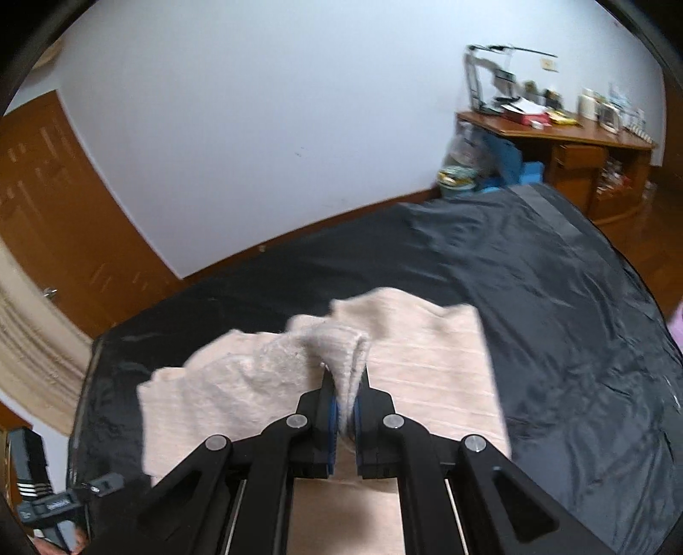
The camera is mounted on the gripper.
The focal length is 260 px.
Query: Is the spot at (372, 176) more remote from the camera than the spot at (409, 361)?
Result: Yes
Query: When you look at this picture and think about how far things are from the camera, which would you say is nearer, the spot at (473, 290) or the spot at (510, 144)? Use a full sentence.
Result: When the spot at (473, 290) and the spot at (510, 144) are compared by distance to the camera, the closer is the spot at (473, 290).
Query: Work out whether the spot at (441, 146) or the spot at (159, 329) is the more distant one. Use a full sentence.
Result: Depth comparison of the spot at (441, 146) and the spot at (159, 329): the farther is the spot at (441, 146).
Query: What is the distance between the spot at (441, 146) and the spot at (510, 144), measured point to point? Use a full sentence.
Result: The vector from the spot at (441, 146) to the spot at (510, 144) has a length of 0.476 meters.
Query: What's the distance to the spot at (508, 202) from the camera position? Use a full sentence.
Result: The range from the camera to the spot at (508, 202) is 0.361 meters.
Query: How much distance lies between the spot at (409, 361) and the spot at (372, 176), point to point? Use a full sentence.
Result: The Euclidean distance from the spot at (409, 361) to the spot at (372, 176) measures 1.467 meters.
